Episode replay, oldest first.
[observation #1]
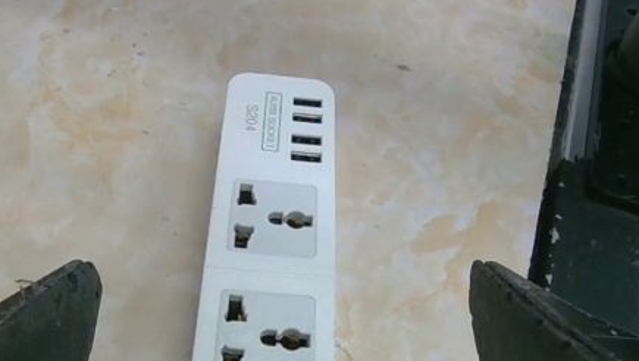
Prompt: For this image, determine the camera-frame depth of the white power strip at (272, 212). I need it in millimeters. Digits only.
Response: 246

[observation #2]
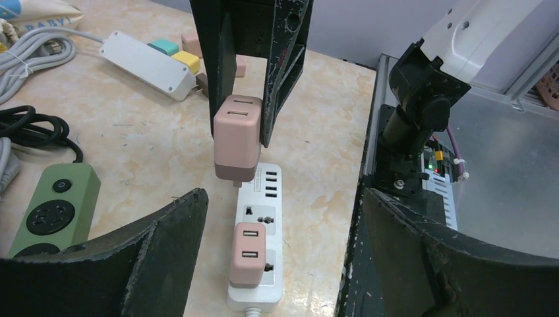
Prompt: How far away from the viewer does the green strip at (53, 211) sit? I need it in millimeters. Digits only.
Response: 262

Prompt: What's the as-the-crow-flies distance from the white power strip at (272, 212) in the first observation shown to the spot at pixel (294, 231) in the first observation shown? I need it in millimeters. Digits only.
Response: 12

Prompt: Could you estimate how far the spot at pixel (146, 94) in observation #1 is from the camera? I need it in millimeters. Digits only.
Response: 313

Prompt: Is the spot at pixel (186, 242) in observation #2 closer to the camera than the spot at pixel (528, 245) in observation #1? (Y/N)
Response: Y.

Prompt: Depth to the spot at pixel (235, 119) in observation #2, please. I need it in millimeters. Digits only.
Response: 165

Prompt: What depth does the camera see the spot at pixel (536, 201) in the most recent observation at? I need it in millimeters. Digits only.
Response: 423

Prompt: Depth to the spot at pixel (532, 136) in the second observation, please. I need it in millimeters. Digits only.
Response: 538

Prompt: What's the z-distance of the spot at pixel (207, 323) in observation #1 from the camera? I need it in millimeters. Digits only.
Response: 215

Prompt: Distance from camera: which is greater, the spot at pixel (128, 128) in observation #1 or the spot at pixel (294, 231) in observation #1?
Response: spot at pixel (128, 128) in observation #1

